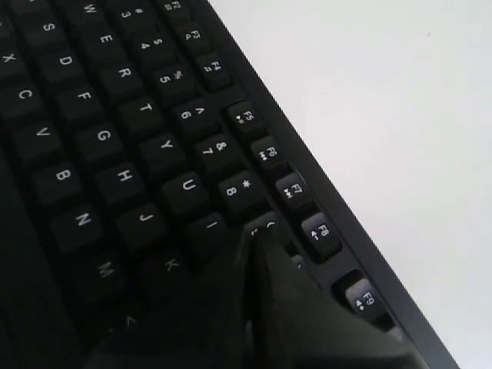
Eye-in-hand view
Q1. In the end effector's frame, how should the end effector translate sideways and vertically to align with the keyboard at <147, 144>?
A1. left by 3.9cm, then up by 3.2cm

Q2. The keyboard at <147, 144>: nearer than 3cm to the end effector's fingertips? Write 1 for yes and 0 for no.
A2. 0

